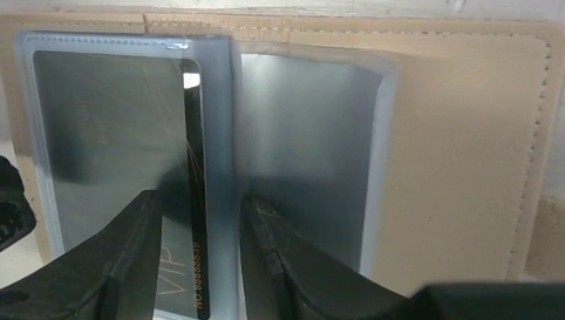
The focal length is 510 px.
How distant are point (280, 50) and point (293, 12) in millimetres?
10

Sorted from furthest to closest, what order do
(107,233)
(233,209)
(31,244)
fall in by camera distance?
(31,244)
(233,209)
(107,233)

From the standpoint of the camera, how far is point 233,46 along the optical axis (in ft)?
0.44

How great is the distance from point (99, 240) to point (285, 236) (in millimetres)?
38

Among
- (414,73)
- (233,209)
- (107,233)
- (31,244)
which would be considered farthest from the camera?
(31,244)

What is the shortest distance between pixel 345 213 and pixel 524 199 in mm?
42

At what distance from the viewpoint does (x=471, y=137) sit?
12.9cm

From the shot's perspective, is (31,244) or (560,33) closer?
(560,33)

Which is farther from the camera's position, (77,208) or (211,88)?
(77,208)

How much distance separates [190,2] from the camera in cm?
13.6

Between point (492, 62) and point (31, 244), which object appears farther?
point (31, 244)

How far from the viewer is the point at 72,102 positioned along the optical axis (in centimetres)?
14.7

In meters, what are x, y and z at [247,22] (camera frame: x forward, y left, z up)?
(0.133, 0.009, 0.036)

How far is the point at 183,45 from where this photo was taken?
130 mm

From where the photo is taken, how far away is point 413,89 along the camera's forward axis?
0.13 metres

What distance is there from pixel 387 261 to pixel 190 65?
0.08 metres

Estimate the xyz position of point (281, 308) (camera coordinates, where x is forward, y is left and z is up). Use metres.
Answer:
(0.074, 0.000, -0.021)

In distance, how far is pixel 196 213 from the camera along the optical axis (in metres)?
0.15

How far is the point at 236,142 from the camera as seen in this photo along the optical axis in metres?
0.14

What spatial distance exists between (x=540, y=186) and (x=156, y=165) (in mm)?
99

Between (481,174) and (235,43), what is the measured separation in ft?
0.23

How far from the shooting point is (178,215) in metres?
0.15

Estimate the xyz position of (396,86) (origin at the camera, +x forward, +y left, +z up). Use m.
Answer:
(0.129, -0.027, 0.018)
